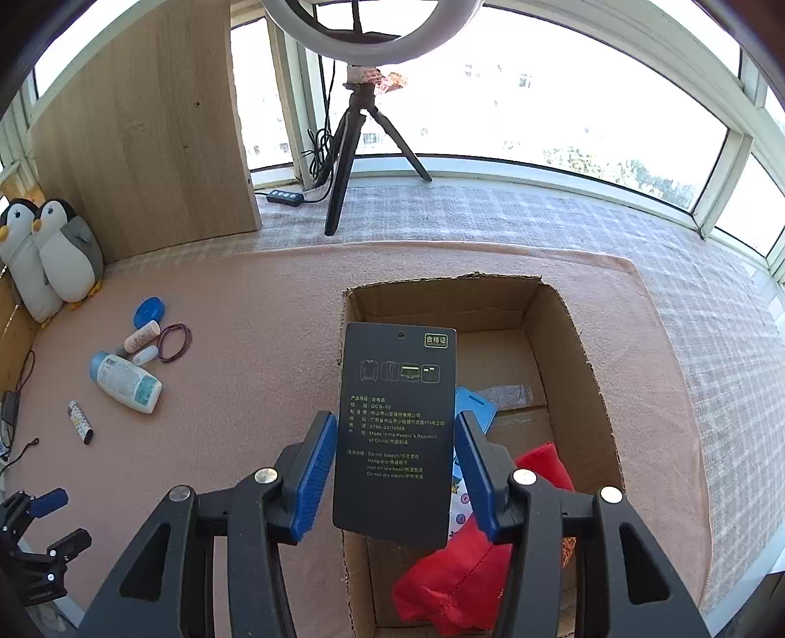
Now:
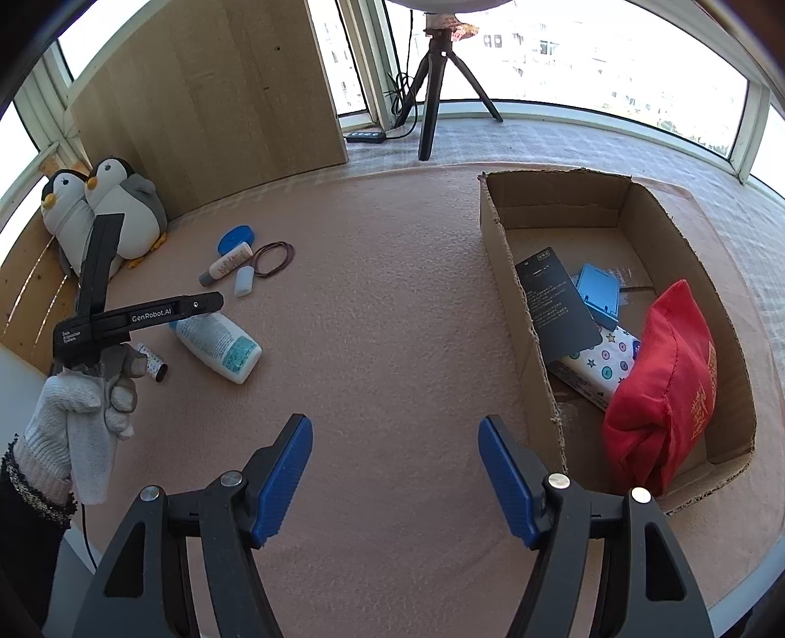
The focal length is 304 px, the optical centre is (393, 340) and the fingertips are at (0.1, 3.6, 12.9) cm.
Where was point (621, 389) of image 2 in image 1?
[414, 571]
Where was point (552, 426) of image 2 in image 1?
[344, 586]
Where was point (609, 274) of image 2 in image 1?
[487, 398]
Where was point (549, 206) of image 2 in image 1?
[432, 315]
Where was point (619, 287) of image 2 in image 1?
[496, 411]
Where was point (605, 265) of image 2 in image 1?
[489, 381]
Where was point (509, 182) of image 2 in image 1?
[382, 293]
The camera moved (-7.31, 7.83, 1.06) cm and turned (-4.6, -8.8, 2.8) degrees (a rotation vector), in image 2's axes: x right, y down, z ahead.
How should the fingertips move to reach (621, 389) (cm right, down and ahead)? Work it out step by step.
Match in image 1: (414, 571)
Lens distortion: too large to triangulate
Estimated depth ≈ 10.9 cm
Right of the camera ≈ 10.5 cm
Down from the camera ≈ 2.2 cm
Offset = (right, down, depth) − fingertips = (10.5, 2.2, 10.9) − (0.1, 3.6, 12.9) = (10.4, -1.4, -2.0) cm
If I closed now, would that point be between the fingertips? no
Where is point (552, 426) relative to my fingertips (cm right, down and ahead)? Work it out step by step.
Match in image 1: (344, 586)
Lens distortion: too large to triangulate
Estimated depth ≈ 12.3 cm
Right of the camera ≈ 7.4 cm
Down from the camera ≈ 4.0 cm
Offset = (right, down, depth) − fingertips = (7.4, 4.0, 12.3) − (0.1, 3.6, 12.9) = (7.3, 0.4, -0.6) cm
If I closed now, would that point be between the fingertips? no
